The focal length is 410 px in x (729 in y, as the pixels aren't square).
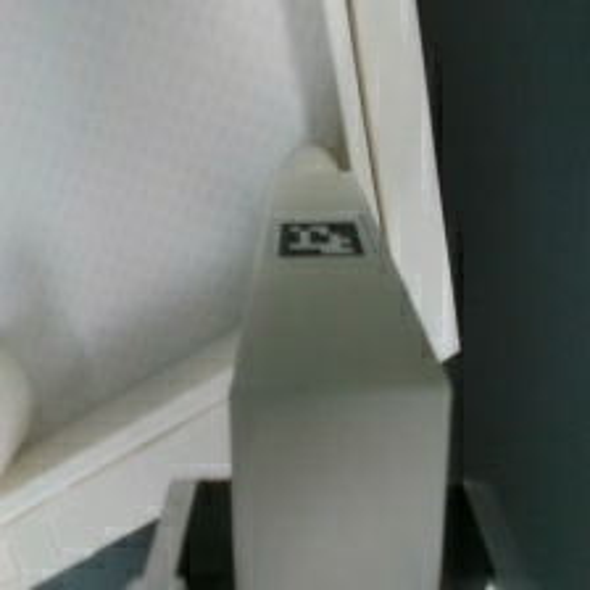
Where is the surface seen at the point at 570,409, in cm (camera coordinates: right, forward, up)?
(13.4, 20.6, -3.3)

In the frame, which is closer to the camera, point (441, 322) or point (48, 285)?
point (441, 322)

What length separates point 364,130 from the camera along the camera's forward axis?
0.155 meters

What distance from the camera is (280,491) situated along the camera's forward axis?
0.061 metres

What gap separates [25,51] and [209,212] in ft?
0.276

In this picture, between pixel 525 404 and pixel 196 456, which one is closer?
pixel 196 456

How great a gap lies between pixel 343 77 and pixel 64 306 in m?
0.142

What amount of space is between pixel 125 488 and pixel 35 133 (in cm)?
9.6

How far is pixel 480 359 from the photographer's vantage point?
0.201 meters

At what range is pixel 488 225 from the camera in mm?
188

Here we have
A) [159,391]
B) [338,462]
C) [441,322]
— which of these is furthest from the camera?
[159,391]

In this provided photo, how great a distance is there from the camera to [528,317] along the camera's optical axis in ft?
0.646

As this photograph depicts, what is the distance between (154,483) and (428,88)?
6.04 inches

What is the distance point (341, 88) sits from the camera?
153 mm

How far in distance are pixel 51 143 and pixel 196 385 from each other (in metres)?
0.087

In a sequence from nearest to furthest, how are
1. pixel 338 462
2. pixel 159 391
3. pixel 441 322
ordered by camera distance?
pixel 338 462
pixel 441 322
pixel 159 391

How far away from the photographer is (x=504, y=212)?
0.614 ft

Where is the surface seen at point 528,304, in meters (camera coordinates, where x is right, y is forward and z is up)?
(0.107, 0.195, -0.004)

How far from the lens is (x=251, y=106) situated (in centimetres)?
17.8

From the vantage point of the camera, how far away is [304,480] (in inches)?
2.41

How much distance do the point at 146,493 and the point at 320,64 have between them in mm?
130

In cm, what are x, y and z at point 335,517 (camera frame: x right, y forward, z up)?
(0.5, 6.2, -1.9)

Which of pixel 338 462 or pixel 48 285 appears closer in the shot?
pixel 338 462
